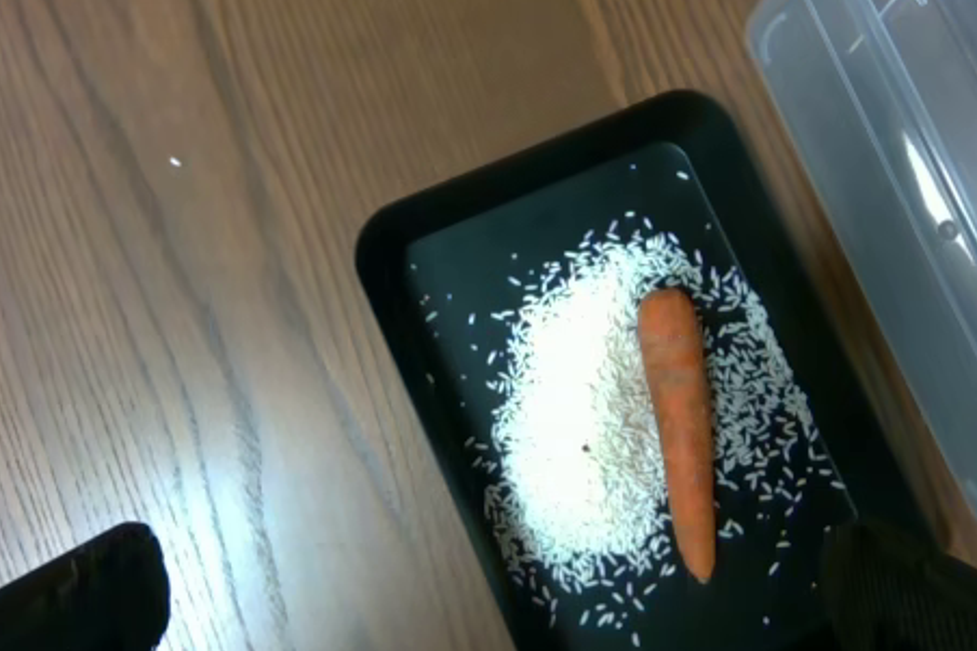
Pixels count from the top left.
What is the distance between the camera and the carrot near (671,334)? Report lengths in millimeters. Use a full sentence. The distance from the camera to the carrot near (671,334) is 325 mm.
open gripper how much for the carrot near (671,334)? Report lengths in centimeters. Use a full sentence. Side to side, the width of the carrot near (671,334) is about 2.4 cm.
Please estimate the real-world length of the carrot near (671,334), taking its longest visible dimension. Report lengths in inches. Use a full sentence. Judging from the image, the carrot near (671,334) is about 5.4 in long.
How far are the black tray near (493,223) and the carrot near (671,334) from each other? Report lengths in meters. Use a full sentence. The estimated distance from the carrot near (671,334) to the black tray near (493,223) is 0.102 m.
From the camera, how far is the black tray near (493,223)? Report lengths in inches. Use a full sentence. Measured from the camera, the black tray near (493,223) is 13.9 in away.
